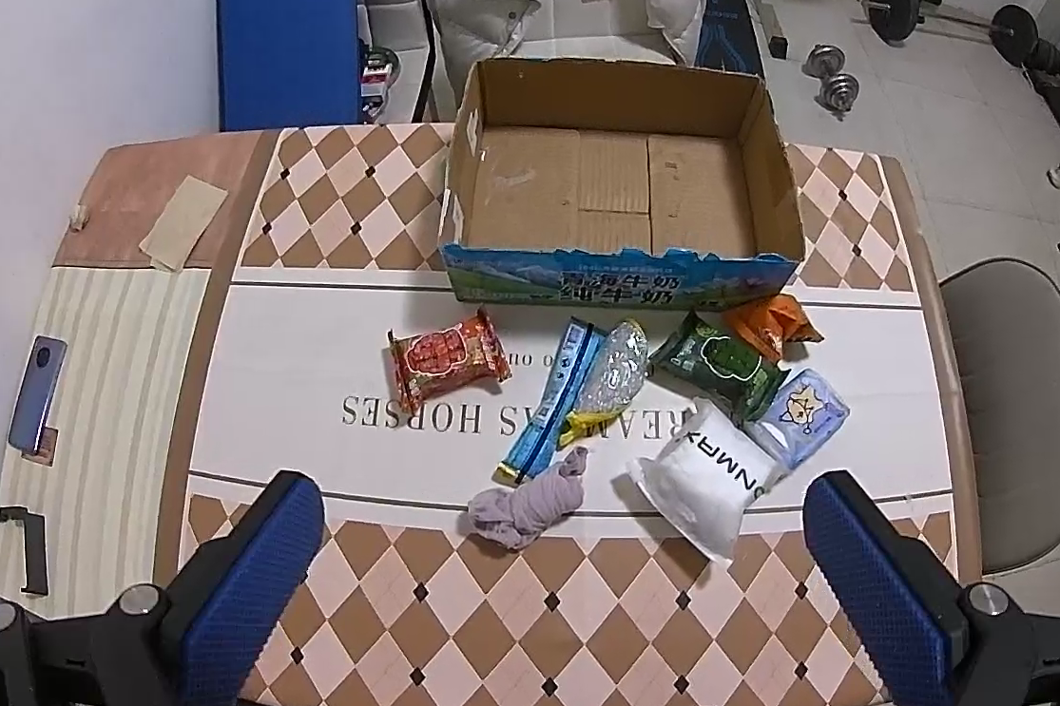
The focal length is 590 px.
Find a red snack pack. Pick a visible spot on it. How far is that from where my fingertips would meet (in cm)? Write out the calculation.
Where the fingertips would meet: pixel (562, 455), depth ≈ 13.1 cm
Red snack pack: pixel (450, 359), depth ≈ 49.3 cm
Ahead = object depth - fingertip depth = 49.3 - 13.1 = 36.2 cm
Right of the fingertips ≈ -9.7 cm
Down from the fingertips ≈ 1.4 cm
Straight-line distance = √(ahead² + right² + down²) = √(36.2² + (-9.7)² + 1.4²) = 37.5 cm
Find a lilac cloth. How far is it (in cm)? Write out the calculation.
Location: (530, 505)
Edge pixels: (470, 534), (583, 483)
Size in pixels = √((583 - 470)² + (534 - 483)²) = 124 px
Physical size ≈ 10.3 cm
Depth = focal length × physical size / size in pixels = 590 × 10.3 / 124 = 49.0 cm
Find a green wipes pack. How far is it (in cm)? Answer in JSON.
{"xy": [718, 367], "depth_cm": 49.6}
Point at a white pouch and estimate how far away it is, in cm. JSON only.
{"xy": [699, 490], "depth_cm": 42.9}
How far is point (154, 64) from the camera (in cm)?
70.8
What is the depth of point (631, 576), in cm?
44.6
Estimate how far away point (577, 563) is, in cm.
45.0
